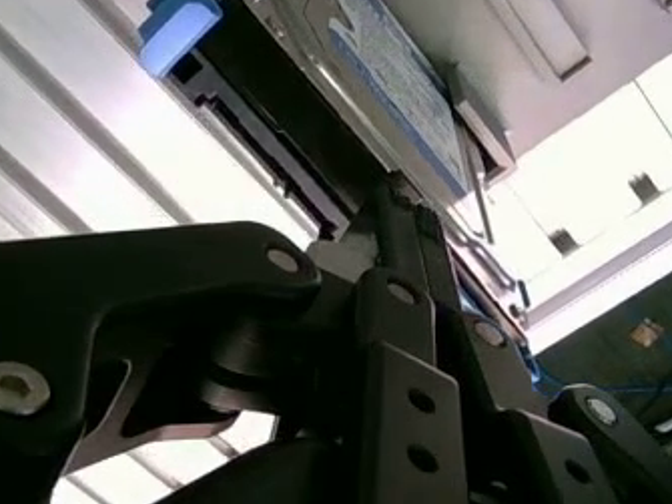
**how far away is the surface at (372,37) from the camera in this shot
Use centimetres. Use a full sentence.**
The surface at (372,37) is at a depth of 22.8 cm.

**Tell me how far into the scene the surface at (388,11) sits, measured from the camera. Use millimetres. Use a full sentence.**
Measured from the camera, the surface at (388,11) is 286 mm away.

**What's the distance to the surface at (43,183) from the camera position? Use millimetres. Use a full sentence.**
The surface at (43,183) is at a depth of 341 mm.

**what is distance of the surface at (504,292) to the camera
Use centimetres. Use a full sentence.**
Relative to the camera, the surface at (504,292) sits at a depth of 18.6 cm.

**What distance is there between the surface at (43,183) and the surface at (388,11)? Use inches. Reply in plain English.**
Straight-line distance, the surface at (43,183) to the surface at (388,11): 6.4 in.

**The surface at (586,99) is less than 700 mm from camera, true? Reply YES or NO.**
YES.

